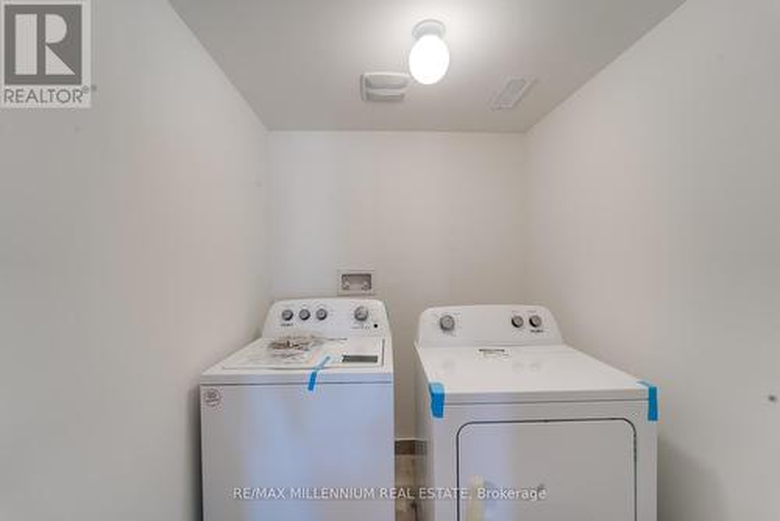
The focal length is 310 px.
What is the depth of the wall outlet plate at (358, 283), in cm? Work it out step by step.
Edge pixels: (338, 283), (374, 283)
Real size ≈ 24.0 cm
Apparent size = 374 - 338 = 36 px
Depth = focal length * real size / apparent size = 310 * 24.0 / 36 = 206.7 cm
